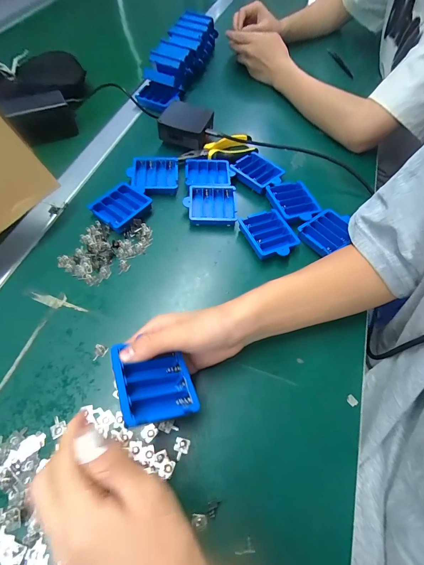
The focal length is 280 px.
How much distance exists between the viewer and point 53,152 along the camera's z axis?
0.521 m

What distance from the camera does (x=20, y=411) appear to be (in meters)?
0.292

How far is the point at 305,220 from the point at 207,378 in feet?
0.863

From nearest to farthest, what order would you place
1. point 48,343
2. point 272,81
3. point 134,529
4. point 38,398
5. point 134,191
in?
point 134,529, point 38,398, point 48,343, point 134,191, point 272,81

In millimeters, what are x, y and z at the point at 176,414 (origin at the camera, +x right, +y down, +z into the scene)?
(-29, 107, 229)

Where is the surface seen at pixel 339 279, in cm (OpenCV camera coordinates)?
(14.0, -0.3, 31.1)

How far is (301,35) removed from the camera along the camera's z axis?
2.261 ft

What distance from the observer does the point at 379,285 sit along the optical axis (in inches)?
12.48

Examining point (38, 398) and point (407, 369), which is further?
point (38, 398)

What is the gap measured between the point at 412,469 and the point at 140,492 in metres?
0.213

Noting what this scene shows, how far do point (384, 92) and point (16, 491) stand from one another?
2.322ft

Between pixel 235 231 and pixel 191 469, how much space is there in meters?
0.296

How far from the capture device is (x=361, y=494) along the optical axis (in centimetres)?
28.0

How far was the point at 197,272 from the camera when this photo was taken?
0.387 meters

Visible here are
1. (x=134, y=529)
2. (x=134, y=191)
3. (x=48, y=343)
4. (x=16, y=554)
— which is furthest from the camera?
(x=134, y=191)

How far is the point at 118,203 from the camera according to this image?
423 millimetres

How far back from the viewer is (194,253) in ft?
1.320

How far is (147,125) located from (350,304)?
1.448ft

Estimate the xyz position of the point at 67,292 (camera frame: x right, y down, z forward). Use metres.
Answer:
(-0.183, 0.013, 0.359)

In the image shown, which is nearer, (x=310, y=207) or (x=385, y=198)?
(x=385, y=198)

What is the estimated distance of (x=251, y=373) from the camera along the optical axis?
320mm

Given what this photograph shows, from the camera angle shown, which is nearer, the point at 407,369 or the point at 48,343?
the point at 407,369

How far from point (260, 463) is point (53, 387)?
0.232 m
